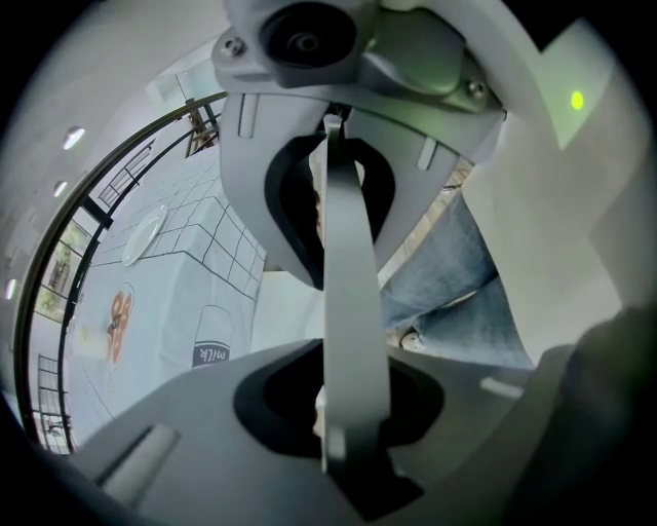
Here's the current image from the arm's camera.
What's nearer the camera in this picture, point (219,317) or point (248,234)?

point (219,317)

What is the depth separation between point (261,127) and point (205,351), the farther of the two? Report lengths in mm.

around 134mm

Which is nearest the camera out of point (293,347) and point (276,359)?

point (276,359)

Say the depth of point (397,198). Report lengths in mm.

around 61mm

Can you estimate how far point (397,198) is from point (293,347)? Report lengths in mm.

around 106mm

